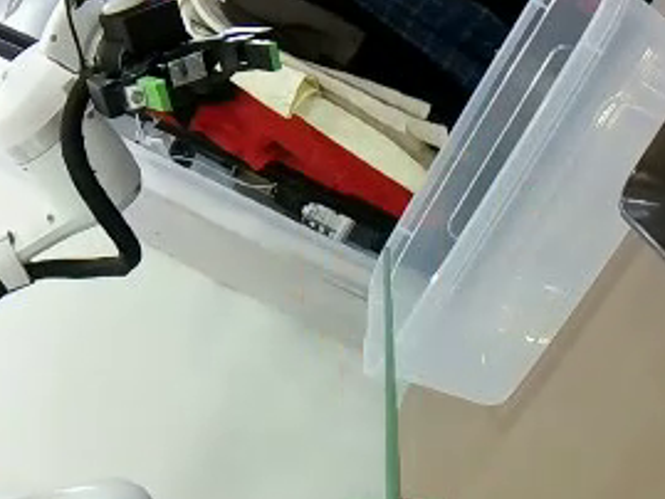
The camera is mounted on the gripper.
depth margin the spot at pixel (248, 292) over the spot at pixel (532, 85): 127 centimeters
farther object (the spot at pixel (416, 238) | the spot at pixel (245, 433)): the spot at pixel (245, 433)
depth to the spot at pixel (344, 25): 174 centimeters
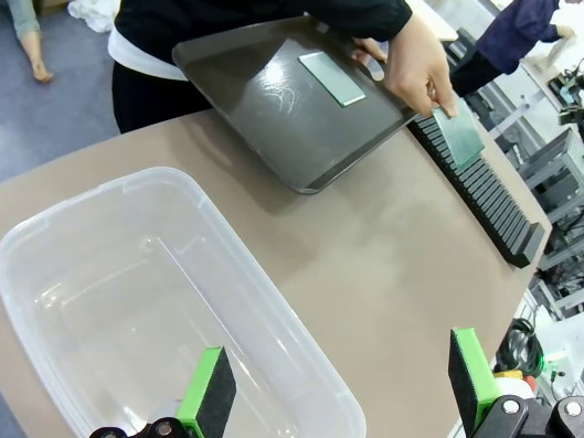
depth margin the spot at pixel (439, 302) over the spot at pixel (465, 397): 70 centimeters
farther object (the spot at pixel (211, 294) | the spot at pixel (338, 320)): the spot at pixel (338, 320)
depth to the spot at pixel (75, 206): 33 centimeters
